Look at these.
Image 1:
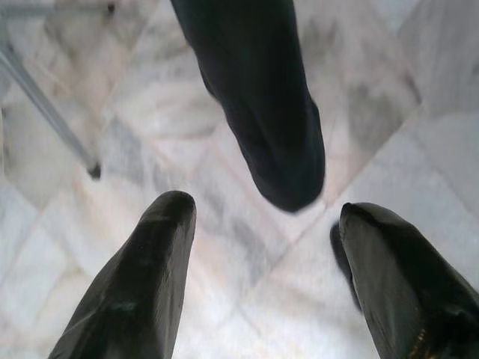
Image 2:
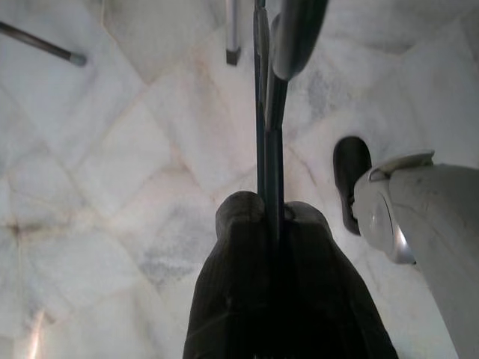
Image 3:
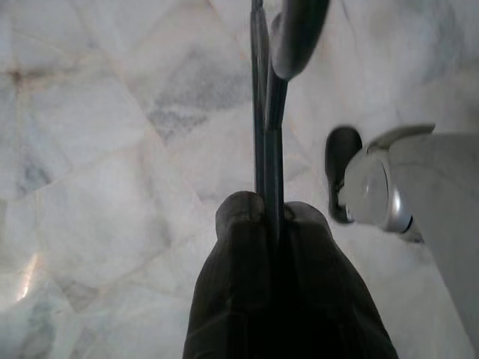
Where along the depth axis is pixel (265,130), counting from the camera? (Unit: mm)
Looks like 84 millimetres.

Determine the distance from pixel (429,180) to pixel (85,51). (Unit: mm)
Looks like 713 millimetres.

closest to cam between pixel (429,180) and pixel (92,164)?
It looks like pixel (429,180) is nearer.

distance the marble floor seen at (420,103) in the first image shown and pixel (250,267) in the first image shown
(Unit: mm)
Around 495 millimetres.

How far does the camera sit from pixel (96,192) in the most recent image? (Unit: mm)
Looks like 693 millimetres.

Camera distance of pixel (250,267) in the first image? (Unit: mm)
The depth is 669 millimetres.

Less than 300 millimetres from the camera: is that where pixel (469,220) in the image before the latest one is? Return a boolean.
true

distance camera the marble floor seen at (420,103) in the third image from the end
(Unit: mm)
It's 626 millimetres away.

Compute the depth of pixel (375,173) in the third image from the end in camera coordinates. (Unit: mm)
The depth is 633 millimetres.

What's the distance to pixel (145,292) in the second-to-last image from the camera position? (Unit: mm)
723 millimetres or so.

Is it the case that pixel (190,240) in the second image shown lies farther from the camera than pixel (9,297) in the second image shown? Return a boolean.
false

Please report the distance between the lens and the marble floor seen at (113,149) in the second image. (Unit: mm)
682 millimetres, roughly.

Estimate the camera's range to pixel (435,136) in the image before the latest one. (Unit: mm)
Pixel (435,136) in the image before the latest one sits about 572 millimetres away.

